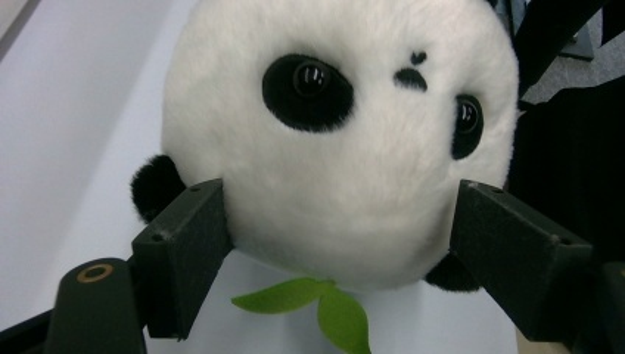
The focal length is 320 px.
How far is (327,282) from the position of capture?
0.102 metres

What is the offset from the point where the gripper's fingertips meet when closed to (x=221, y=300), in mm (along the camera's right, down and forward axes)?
(-55, 54, 45)

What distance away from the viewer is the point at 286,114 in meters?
0.088

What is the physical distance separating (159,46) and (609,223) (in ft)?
1.158

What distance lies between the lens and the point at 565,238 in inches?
2.41

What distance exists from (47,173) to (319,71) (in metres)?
0.176

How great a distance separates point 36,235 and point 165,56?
0.418 ft

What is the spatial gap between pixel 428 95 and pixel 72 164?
19.1cm

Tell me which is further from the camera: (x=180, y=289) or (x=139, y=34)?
(x=139, y=34)

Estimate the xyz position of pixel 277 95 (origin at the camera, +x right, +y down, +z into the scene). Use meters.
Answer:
(-0.010, -0.023, 0.088)

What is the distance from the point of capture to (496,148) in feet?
0.319

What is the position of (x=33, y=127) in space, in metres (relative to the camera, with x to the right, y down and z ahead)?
(-0.163, -0.029, 0.185)

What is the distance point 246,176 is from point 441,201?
5.7cm

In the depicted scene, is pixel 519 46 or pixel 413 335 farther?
pixel 519 46

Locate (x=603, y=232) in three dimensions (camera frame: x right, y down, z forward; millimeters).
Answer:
(224, 43, 245)

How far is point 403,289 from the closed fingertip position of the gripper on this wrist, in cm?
8.4

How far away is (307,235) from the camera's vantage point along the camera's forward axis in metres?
0.092

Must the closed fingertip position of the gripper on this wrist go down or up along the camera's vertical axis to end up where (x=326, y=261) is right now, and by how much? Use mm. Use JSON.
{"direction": "down", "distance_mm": 19}

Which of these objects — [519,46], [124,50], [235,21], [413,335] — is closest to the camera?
[235,21]

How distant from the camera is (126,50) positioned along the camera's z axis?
20.9cm

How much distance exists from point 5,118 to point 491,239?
0.252 metres

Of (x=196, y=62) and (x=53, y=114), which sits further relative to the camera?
(x=53, y=114)

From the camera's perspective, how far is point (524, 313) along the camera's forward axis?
0.221ft

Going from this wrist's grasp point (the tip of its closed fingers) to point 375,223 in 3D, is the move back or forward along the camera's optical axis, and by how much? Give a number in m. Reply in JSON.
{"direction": "back", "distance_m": 0.025}

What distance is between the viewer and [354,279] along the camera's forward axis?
0.324ft

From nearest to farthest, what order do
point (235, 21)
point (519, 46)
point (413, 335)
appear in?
point (235, 21) → point (413, 335) → point (519, 46)

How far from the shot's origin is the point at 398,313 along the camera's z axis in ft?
0.535
